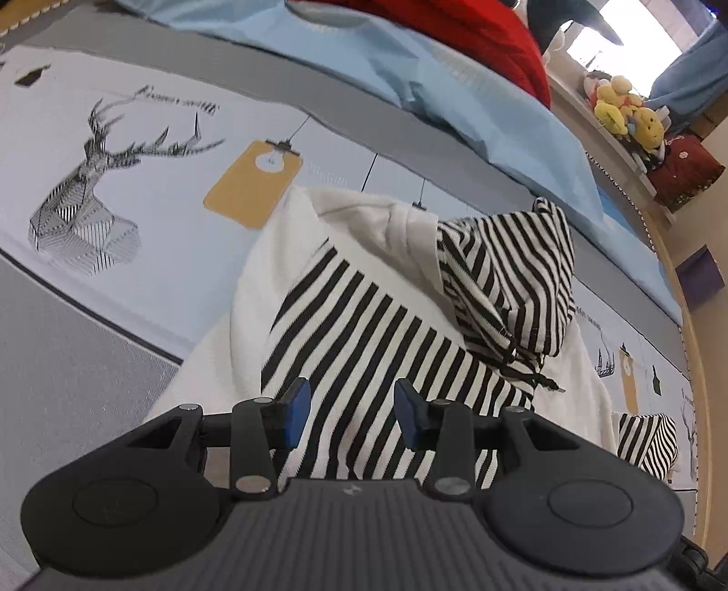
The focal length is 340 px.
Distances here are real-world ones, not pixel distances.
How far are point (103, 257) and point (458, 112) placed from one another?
1.785 feet

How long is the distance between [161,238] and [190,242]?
26 millimetres

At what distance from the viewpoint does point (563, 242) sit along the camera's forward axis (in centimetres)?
39.5

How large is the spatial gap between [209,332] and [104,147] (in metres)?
0.24

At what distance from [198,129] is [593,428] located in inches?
23.33

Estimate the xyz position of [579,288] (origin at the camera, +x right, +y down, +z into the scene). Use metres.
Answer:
(0.364, -0.026, 0.464)

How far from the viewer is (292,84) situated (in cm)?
41.0

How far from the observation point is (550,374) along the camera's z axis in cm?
34.4

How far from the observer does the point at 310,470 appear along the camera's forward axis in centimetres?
20.3

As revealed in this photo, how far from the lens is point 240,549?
41 mm

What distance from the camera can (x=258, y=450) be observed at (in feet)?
0.24

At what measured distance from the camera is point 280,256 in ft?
0.88

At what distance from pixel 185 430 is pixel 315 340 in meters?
0.17

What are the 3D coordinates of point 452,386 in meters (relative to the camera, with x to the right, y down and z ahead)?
(0.083, 0.071, 0.280)

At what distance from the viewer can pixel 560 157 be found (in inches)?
19.79

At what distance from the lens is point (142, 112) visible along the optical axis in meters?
0.28

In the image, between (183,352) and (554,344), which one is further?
(554,344)

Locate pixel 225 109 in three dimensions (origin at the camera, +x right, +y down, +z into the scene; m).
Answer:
(-0.157, -0.233, 0.332)

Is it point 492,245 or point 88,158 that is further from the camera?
point 492,245

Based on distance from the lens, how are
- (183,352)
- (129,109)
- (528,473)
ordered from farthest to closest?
(129,109)
(183,352)
(528,473)

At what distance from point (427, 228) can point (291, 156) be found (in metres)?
0.17

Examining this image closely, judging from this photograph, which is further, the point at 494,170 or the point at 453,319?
the point at 494,170

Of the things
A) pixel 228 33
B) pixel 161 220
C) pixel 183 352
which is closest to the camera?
pixel 183 352
